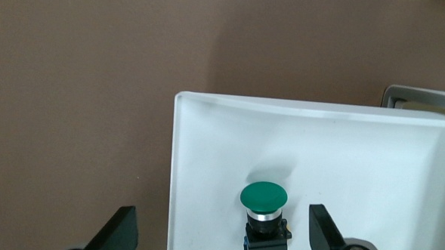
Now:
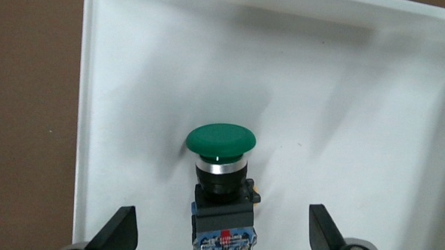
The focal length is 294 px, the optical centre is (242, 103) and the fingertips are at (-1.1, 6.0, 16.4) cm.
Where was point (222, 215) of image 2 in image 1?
[266, 247]
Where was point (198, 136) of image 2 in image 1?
[247, 194]
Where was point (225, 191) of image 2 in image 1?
[267, 231]
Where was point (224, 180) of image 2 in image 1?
[266, 224]
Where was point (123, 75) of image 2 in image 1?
[197, 153]
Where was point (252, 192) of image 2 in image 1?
[286, 230]
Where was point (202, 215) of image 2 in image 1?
[252, 247]
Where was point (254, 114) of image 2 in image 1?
[285, 175]
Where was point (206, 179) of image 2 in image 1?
[254, 223]
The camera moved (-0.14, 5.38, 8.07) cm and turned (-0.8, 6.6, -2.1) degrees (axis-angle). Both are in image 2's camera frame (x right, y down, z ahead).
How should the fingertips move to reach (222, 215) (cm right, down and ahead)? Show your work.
In image 1: (266, 247)
Lens distortion: small
Without the rotation = (266, 247) rotated by (0.8, -6.6, 2.1) degrees = (227, 242)
Parallax in y = 242 - 215 = 27 px
Pixels from centre = 242 - 103 = 139 px
Depth = (focal length * move down - pixels from centre * move ahead) / parallax = (294 * 5.38 - 139 * 8.07) / 27 = (1581.72 - 1121.73) / 27 = 459.99 / 27 = 17.0 cm
Right of the camera = (x - centre x) * depth / focal length = (222 - 242) * 17.0 / 294 = -1.2 cm
Down from the camera = (y - centre y) * depth / focal length = (215 - 103) * 17.0 / 294 = 6.5 cm
Offset = (right, down, depth) - fingertips = (-1.2, 6.5, 17.0) - (-1.1, 6.0, 16.4) = (-0.1, 0.5, 0.6) cm
If I closed now, would that point be between the fingertips? maybe
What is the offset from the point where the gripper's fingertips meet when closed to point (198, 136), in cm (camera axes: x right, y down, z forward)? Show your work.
In image 1: (247, 194)
Lens distortion: small
Without the rotation = (247, 194) rotated by (0.8, -6.6, 2.1) degrees = (210, 189)
Parallax in y = 189 - 136 = 53 px
Pixels from centre = 189 - 103 = 86 px
Depth = (focal length * move down - pixels from centre * move ahead) / parallax = (294 * 5.38 - 86 * 8.07) / 53 = (1581.72 - 694.02) / 53 = 887.7 / 53 = 16.7 cm
Right of the camera = (x - centre x) * depth / focal length = (198 - 242) * 16.7 / 294 = -2.5 cm
Down from the camera = (y - centre y) * depth / focal length = (136 - 103) * 16.7 / 294 = 1.9 cm
Offset = (right, down, depth) - fingertips = (-2.5, 1.9, 16.7) - (-1.1, 6.0, 16.4) = (-1.4, -4.1, 0.3) cm
If I closed now, would that point be between the fingertips? no
